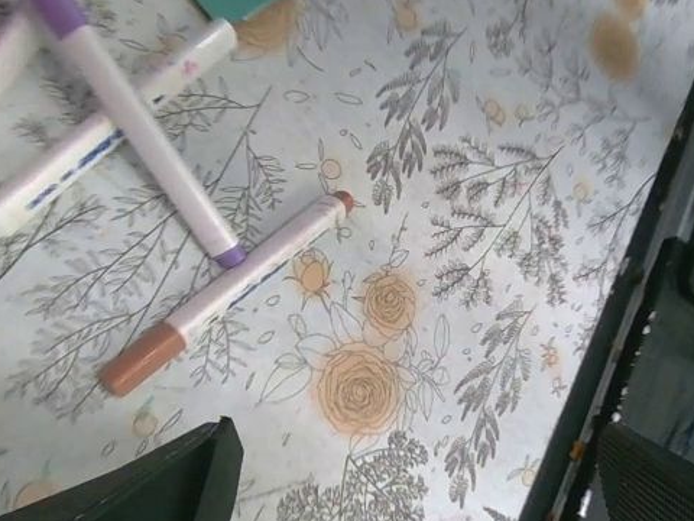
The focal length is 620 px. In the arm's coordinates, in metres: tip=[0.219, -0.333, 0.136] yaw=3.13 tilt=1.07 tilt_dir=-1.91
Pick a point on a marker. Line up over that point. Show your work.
Marker: at (166, 337)
Spot straight below the gripper: (268, 425)
Error right in the image ≈ -0.041 m
Error up in the image ≈ 0.032 m
Image right, in the arm's axes = (cos(yaw), sin(yaw)) = (cos(3.13), sin(3.13)) = (-1.000, 0.012)
Image up, in the arm's axes = (-sin(yaw), cos(yaw)) = (-0.012, -1.000)
Move = error right × image right + error up × image up = -0.041 × (-1.000, 0.012) + 0.032 × (-0.012, -1.000) = (0.041, -0.032) m
Goal = tip + move = (0.219, -0.333) + (0.041, -0.032) = (0.260, -0.365) m
Length of the move = √(0.041² + (-0.032)²) = 0.052 m
Lined up before the move (within 0.02 m)? 0.052 ≥ 0.02, so no
